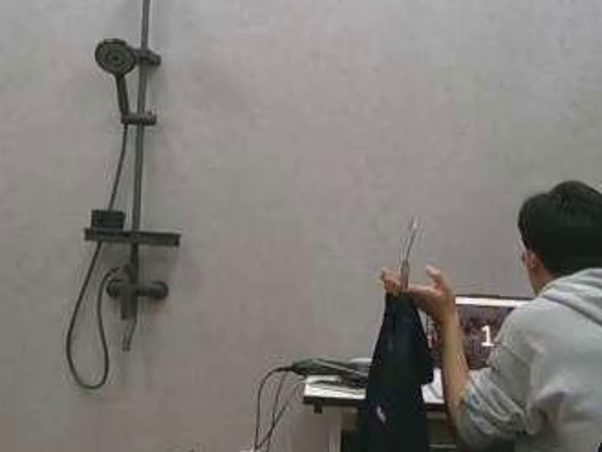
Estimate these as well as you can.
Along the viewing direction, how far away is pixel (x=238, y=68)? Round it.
2.3 meters
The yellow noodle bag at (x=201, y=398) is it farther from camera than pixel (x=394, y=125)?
Not visible
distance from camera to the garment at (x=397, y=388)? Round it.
1.3 meters
